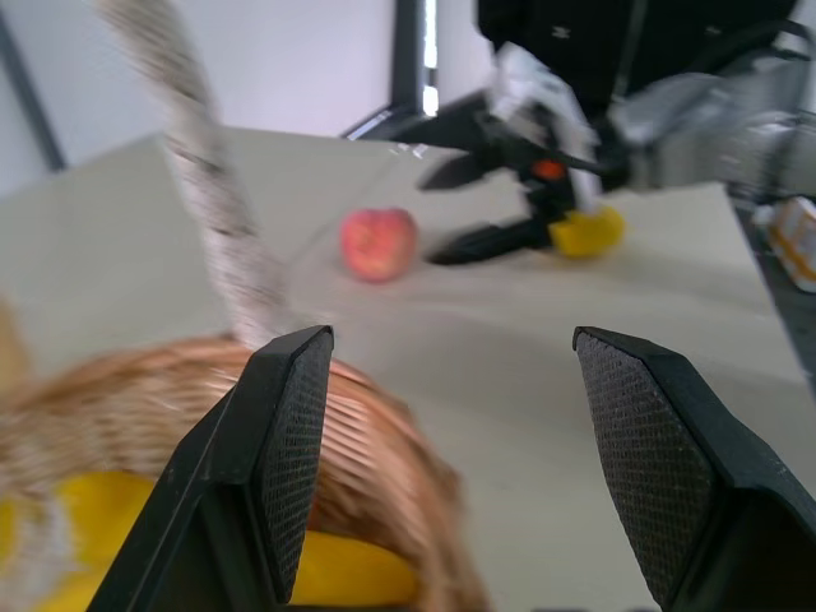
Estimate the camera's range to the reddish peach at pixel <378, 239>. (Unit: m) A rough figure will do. 0.40
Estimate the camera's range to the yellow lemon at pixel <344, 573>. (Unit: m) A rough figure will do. 0.17
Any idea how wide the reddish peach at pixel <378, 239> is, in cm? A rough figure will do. 6
